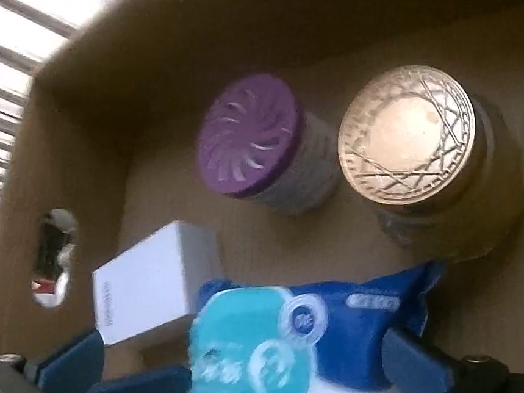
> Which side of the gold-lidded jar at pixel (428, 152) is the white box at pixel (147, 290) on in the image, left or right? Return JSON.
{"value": "left"}
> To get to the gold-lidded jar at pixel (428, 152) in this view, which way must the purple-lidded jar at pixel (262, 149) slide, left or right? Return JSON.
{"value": "right"}
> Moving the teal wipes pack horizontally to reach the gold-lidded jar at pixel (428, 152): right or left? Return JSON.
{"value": "right"}
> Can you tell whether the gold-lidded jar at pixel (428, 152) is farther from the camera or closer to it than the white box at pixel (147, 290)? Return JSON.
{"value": "closer"}
